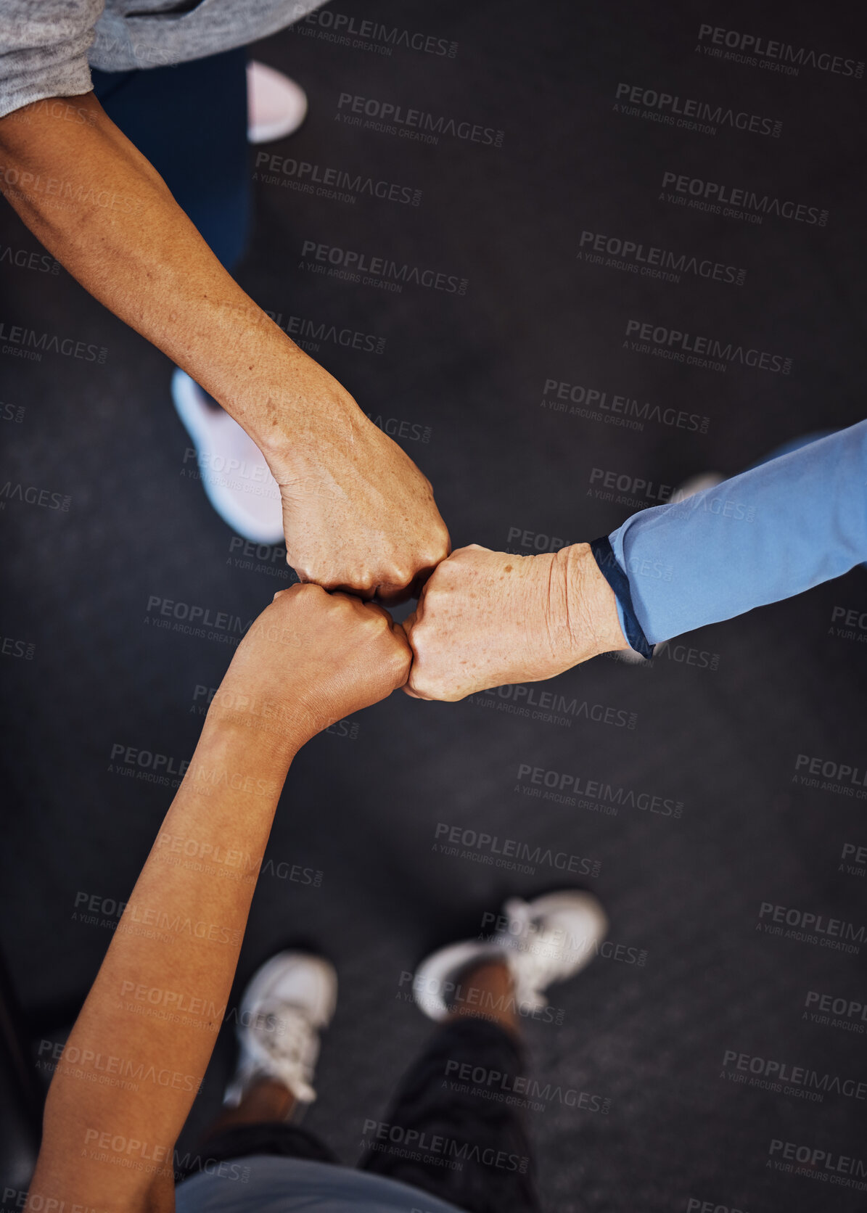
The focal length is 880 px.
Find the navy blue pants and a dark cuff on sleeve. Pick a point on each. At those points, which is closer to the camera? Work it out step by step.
Navy blue pants: at (191, 138), depth ≈ 74.0 cm
Dark cuff on sleeve: at (621, 595), depth ≈ 60.3 cm
Compare the depths: 60.3 < 74.0
Answer: dark cuff on sleeve
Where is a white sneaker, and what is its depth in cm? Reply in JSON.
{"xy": [524, 950], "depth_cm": 92.0}
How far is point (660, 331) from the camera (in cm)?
101.4
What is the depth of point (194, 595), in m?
0.950
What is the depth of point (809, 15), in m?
1.085
